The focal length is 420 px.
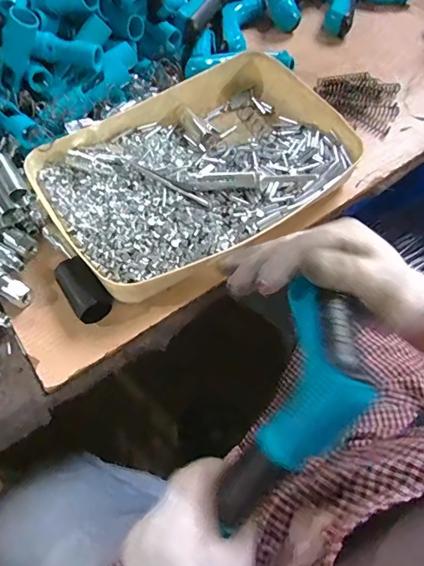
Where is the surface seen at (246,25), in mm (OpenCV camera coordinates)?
(54, -397, 641)

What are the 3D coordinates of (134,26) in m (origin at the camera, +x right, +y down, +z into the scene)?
(-0.101, -0.335, 0.544)

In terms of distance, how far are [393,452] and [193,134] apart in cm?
39.9

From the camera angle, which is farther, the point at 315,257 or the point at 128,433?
the point at 128,433

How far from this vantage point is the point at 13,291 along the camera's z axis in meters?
0.414

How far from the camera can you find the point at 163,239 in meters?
0.406

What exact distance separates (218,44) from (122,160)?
256mm

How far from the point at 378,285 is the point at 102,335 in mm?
261

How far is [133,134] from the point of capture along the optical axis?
50.7cm

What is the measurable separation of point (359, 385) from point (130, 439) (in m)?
0.751

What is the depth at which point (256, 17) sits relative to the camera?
641 millimetres

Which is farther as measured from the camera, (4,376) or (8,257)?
(8,257)

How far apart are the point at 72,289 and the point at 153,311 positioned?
0.265 ft

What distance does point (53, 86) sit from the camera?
518 mm

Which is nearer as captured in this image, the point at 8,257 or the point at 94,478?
the point at 8,257

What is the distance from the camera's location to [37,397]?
1.244 feet

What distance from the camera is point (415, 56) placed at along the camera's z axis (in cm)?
60.5

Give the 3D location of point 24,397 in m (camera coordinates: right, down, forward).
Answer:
(-0.170, 0.104, 0.376)

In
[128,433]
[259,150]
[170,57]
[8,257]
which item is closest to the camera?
[8,257]

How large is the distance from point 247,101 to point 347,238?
1.101 feet

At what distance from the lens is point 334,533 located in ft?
0.974

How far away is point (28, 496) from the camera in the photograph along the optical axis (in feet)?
1.518

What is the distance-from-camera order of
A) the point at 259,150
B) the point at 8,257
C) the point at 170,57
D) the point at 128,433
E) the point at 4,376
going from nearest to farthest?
the point at 4,376, the point at 8,257, the point at 259,150, the point at 170,57, the point at 128,433
